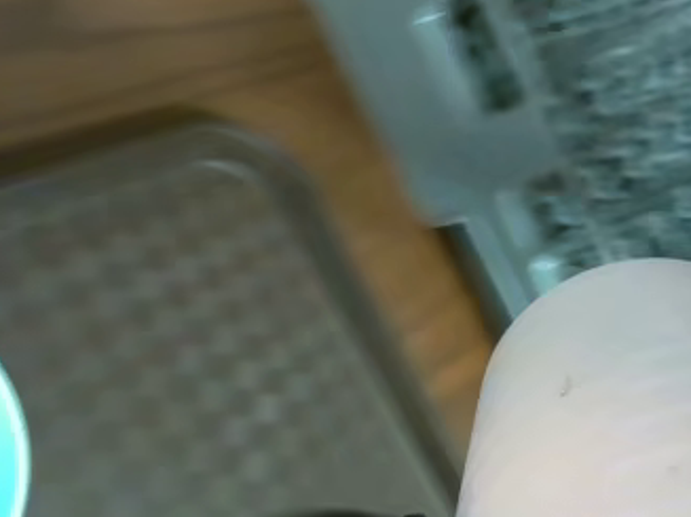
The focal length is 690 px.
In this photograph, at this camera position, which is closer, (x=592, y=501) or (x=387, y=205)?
(x=592, y=501)

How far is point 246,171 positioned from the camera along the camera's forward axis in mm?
337

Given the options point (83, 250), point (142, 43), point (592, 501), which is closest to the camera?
point (592, 501)

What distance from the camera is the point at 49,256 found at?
281 millimetres

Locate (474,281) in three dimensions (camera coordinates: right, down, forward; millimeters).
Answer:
(76, 14, 394)

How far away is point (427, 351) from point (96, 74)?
8.00 inches

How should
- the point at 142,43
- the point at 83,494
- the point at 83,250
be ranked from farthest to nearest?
the point at 142,43 > the point at 83,250 > the point at 83,494

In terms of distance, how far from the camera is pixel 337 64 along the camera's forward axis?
38.6 cm

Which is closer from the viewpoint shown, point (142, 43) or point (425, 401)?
point (142, 43)

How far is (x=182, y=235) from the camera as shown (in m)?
0.31

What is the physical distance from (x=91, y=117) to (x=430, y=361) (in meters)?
0.20

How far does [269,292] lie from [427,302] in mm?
95

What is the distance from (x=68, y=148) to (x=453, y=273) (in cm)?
20.5

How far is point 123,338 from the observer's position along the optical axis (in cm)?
28.6

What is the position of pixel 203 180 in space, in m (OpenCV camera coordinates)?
(-0.062, -0.034, 0.325)

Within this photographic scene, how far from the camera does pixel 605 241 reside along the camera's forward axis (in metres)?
0.31

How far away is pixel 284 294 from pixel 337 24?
15.1 cm

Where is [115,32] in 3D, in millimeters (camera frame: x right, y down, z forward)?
(-97, -97, 321)

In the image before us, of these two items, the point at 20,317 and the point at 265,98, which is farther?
the point at 265,98

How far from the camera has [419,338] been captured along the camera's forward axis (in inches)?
14.53

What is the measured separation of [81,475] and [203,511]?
0.05 m

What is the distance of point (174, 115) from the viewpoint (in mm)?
325

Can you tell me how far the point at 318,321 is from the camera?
336mm
